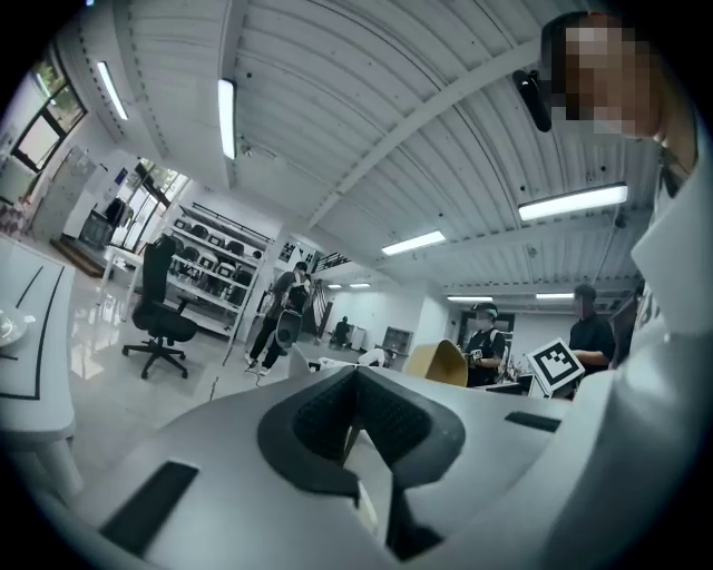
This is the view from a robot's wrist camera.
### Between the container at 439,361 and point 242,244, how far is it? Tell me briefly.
The distance of point 242,244 from the container at 439,361 is about 343 centimetres.

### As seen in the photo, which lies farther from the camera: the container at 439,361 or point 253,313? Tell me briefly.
Looking at the container at 439,361 and point 253,313, the one further back is point 253,313.

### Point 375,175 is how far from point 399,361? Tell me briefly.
Point 399,361 and point 375,175 are 419 centimetres apart.

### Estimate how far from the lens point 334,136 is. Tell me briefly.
Point 334,136 appears at a camera distance of 163 centimetres.

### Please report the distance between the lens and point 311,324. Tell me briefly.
Point 311,324 appears at a camera distance of 602 centimetres.

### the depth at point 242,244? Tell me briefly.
Measured from the camera, point 242,244 is 273 centimetres away.

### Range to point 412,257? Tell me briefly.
In camera coordinates, point 412,257 has a depth of 320 centimetres.

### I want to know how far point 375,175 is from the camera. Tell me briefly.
Point 375,175 has a depth from the camera of 206 centimetres.

